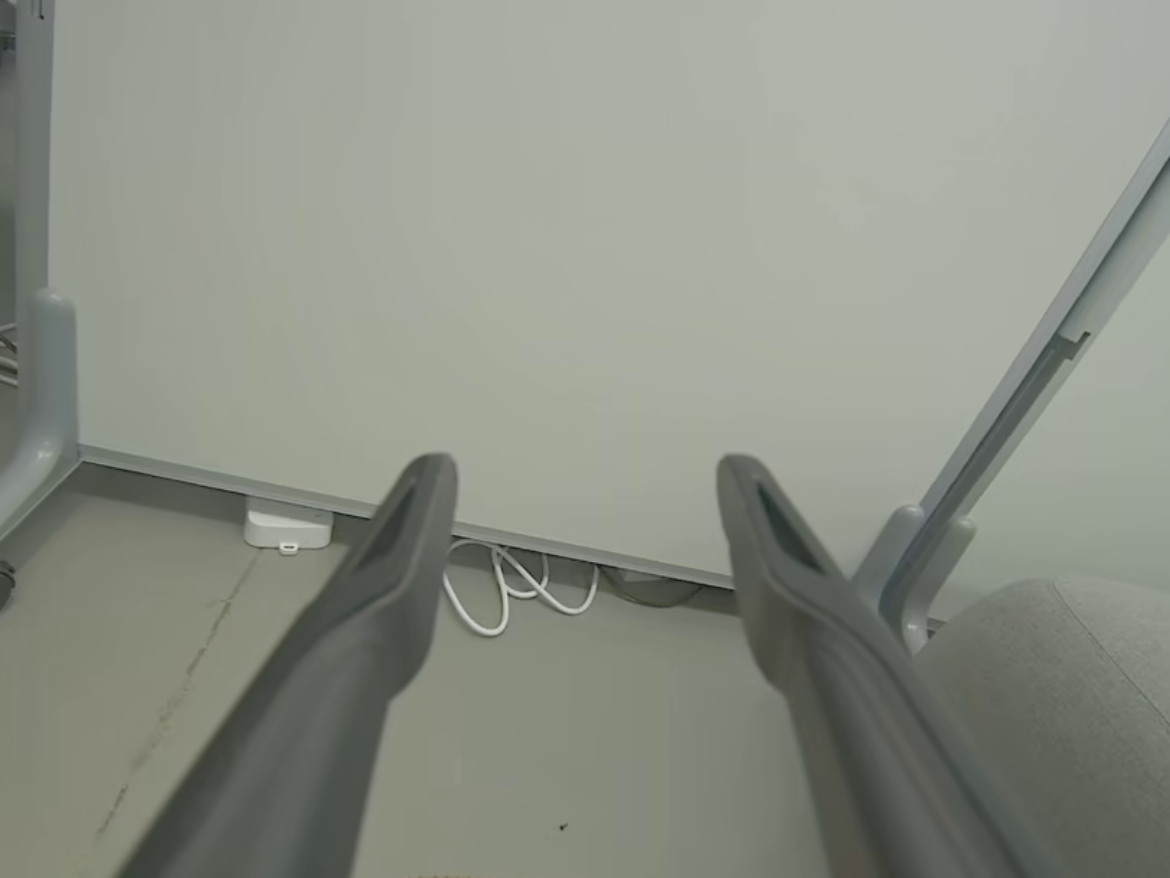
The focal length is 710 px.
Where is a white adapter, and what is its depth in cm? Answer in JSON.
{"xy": [288, 528], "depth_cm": 78.4}
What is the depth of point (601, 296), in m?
0.688
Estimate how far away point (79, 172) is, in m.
0.587
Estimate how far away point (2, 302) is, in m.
1.033
